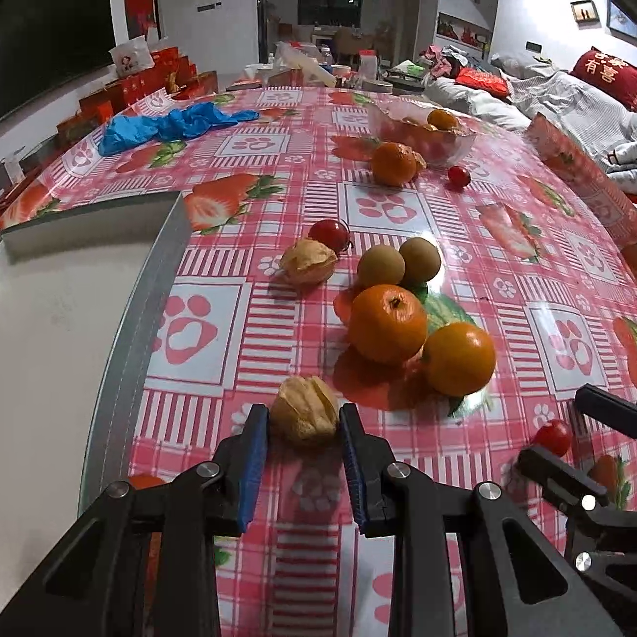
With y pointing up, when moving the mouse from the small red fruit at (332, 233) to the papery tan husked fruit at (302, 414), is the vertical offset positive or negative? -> negative
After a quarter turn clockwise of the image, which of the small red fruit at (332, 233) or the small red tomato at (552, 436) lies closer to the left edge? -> the small red tomato
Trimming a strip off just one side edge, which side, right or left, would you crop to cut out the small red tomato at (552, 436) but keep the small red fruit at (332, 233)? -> right
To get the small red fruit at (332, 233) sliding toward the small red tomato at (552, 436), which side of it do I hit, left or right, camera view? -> left
